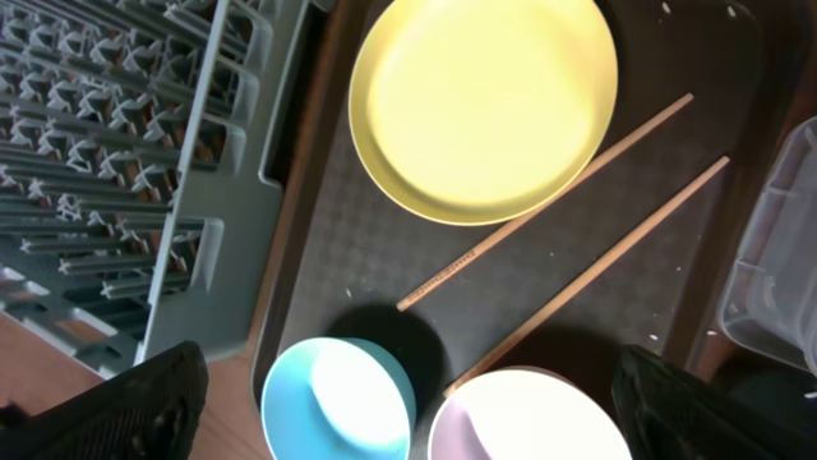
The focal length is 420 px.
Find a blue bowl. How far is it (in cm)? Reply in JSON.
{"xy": [338, 406], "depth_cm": 33.8}
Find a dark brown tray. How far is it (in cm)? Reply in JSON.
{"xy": [359, 249], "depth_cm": 33.4}
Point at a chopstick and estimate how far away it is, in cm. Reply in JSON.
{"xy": [668, 113], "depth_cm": 25.8}
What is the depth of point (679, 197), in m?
0.255
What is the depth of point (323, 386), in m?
0.342
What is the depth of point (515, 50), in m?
0.290
